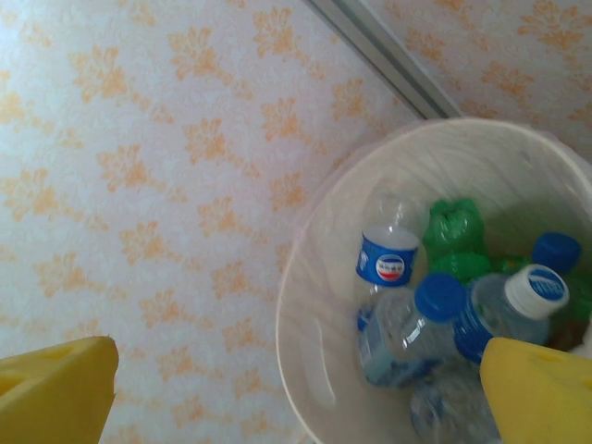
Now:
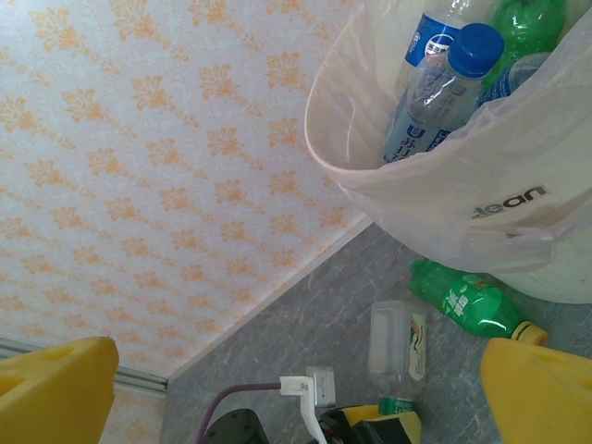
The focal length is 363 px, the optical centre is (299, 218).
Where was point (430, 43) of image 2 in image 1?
[379, 262]
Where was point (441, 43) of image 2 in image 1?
[390, 261]
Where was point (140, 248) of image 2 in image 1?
out of view
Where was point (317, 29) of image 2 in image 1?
[256, 236]
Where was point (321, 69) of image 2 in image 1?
[280, 303]
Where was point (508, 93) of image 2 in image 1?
[479, 323]
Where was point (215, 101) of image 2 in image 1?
[162, 326]
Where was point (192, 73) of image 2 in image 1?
[133, 307]
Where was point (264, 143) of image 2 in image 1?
[220, 351]
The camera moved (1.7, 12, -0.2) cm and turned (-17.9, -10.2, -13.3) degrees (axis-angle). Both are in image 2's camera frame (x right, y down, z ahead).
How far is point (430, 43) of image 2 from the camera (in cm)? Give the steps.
Same point in image 1: (379, 262)
Lens distortion: small
Without the rotation = (379, 262) rotated by (17.9, 10.2, 13.3) degrees = (451, 174)
Shift in y = 174 − 43 = 131 px
Pixels from centre = 174 − 218 = -44 px
Depth = (focal length × move down − pixels from centre × move ahead) ÷ shift = (363 × 12 − (-44) × (-0.2)) ÷ 131 = (4356 − 8.8) ÷ 131 = 4347.2 ÷ 131 = 33.2 cm
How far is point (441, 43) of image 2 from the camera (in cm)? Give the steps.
Same point in image 1: (390, 261)
Lens distortion: small
Without the rotation = (390, 261) rotated by (17.9, 10.2, 13.3) degrees = (463, 176)
Shift in y = 176 − 43 = 133 px
Pixels from centre = 176 − 218 = -42 px
Depth = (focal length × move down − pixels from centre × move ahead) ÷ shift = (363 × 12 − (-42) × (-0.2)) ÷ 133 = (4356 − 8.4) ÷ 133 = 4347.6 ÷ 133 = 32.7 cm
